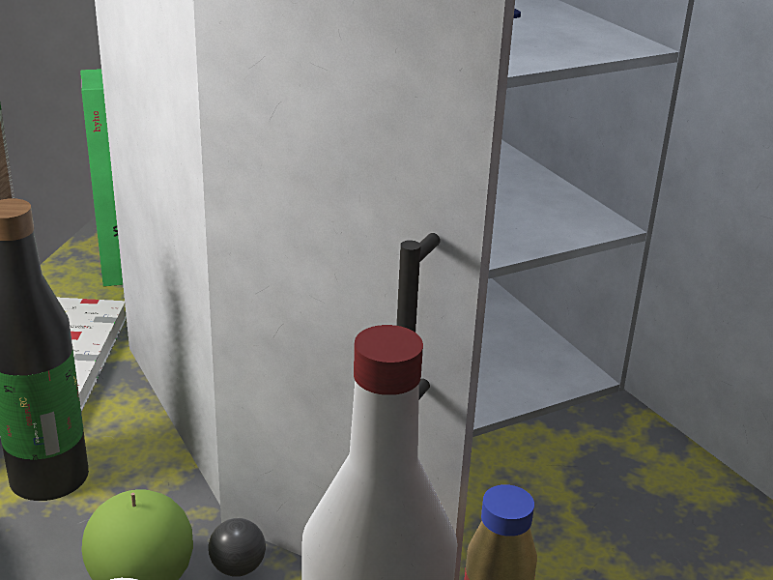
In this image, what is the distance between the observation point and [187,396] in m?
0.834

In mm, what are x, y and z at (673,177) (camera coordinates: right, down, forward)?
(227, -89, 848)

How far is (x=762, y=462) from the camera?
0.839 m

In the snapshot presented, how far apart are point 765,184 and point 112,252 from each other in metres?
0.626

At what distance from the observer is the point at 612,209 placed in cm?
91.8

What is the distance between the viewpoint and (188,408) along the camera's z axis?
839 millimetres

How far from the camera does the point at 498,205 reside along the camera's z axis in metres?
0.918

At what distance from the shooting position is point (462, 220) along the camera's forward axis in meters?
0.581

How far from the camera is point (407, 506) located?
19.28 inches

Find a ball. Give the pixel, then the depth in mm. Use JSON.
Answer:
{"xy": [237, 547], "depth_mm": 730}

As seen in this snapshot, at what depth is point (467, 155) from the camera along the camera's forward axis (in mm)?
562

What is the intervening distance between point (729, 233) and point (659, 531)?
0.231 m

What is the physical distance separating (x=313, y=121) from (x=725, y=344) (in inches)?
16.40

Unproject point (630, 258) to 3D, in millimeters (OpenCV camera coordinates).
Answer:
(207, -27, 910)

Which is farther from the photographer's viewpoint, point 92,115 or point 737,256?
point 92,115

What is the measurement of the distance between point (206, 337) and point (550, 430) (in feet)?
1.055

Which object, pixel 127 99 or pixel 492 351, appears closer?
pixel 127 99

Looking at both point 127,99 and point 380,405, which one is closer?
point 380,405
